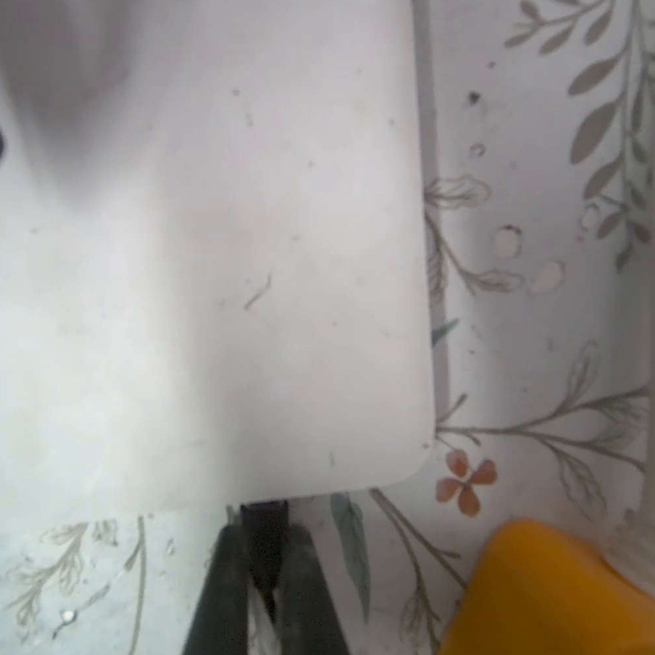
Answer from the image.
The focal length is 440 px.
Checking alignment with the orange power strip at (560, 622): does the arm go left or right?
Pretty sure it's right.

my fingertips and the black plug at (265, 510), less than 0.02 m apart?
Yes.

